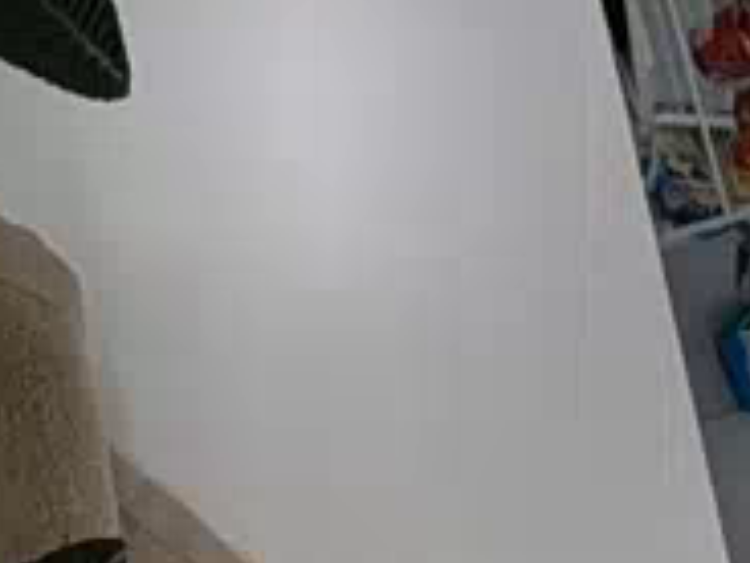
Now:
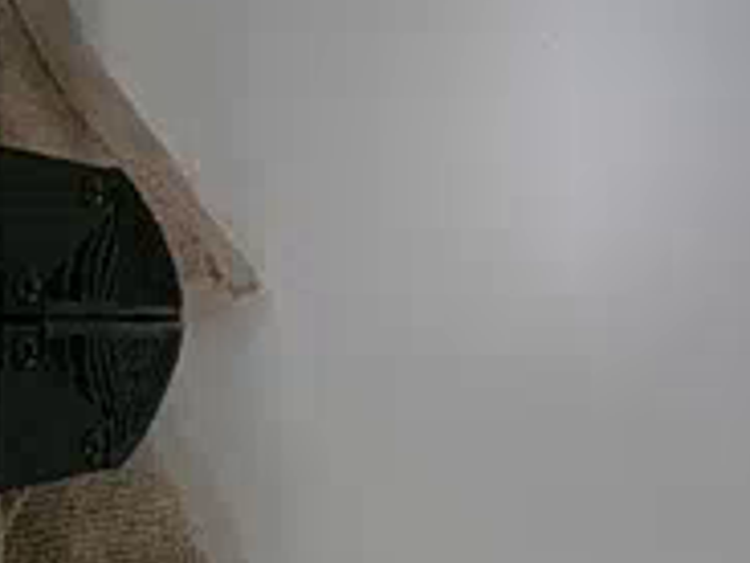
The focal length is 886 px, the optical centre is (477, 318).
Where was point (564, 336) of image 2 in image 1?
[483, 551]
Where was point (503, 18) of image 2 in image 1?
[409, 299]
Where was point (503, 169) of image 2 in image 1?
[425, 429]
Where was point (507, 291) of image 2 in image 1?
[440, 529]
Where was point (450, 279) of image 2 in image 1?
[400, 533]
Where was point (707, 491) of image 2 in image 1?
out of view
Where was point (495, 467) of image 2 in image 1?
out of view
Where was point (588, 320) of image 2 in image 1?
[497, 532]
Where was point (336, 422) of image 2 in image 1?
out of view
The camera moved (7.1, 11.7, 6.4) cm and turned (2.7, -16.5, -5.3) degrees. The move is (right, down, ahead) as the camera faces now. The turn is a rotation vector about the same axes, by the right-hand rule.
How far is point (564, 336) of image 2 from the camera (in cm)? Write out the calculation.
Same point in image 1: (483, 551)
Lens distortion: small
Corrected for the turn = (483, 551) rotated by (-2.7, 16.5, 5.3) degrees = (722, 619)
Disparity in y = 619 − 336 = 283 px
Pixels from centre = 619 − 318 = 301 px
Depth = (focal length × move down − pixels from centre × move ahead) ÷ disparity = (886 × 11.7 − 301 × 6.4) ÷ 283 = (10366.2 − 1926.4) ÷ 283 = 8439.8 ÷ 283 = 29.8 cm
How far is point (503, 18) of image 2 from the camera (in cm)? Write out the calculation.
Same point in image 1: (409, 299)
Lens distortion: small
Corrected for the turn = (409, 299) rotated by (-2.7, 16.5, 5.3) degrees = (667, 347)
Disparity in y = 347 − 18 = 329 px
Pixels from centre = 347 − 318 = 29 px
Depth = (focal length × move down − pixels from centre × move ahead) ÷ disparity = (886 × 11.7 − 29 × 6.4) ÷ 329 = (10366.2 − 185.6) ÷ 329 = 10180.6 ÷ 329 = 30.9 cm
